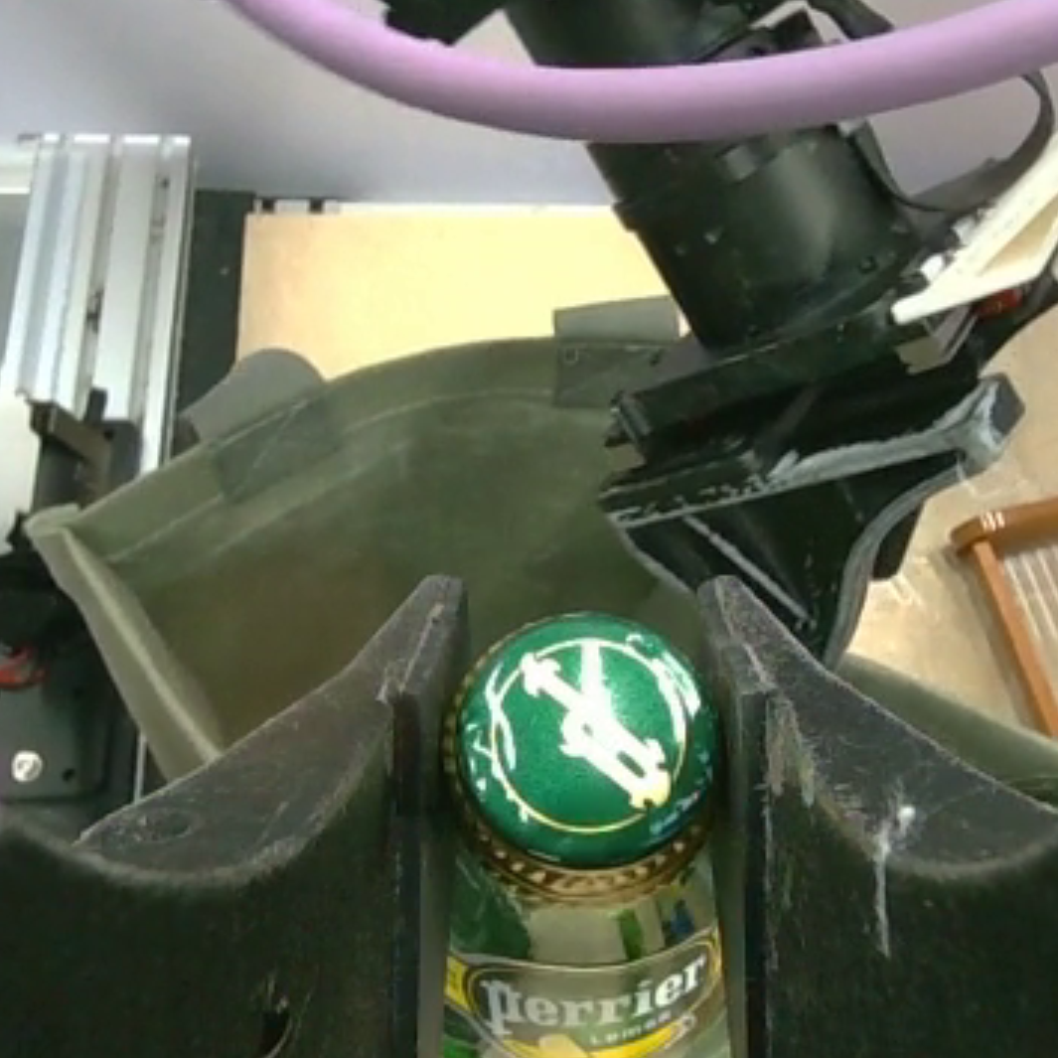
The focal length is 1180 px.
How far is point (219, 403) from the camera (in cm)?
32.6
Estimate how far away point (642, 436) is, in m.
0.28
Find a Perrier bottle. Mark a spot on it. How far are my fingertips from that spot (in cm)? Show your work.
Where the fingertips would meet: at (585, 595), depth ≈ 15.0 cm
Perrier bottle: at (585, 993), depth ≈ 11.5 cm
Ahead = object depth - fingertip depth = 11.5 - 15.0 = -3.5 cm
Right of the fingertips ≈ 0.0 cm
Down from the fingertips ≈ 3.6 cm
Distance = √(ahead² + right² + down²) = √((-3.5)² + 0.0² + 3.6²) = 5.0 cm
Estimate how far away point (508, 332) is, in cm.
69.7
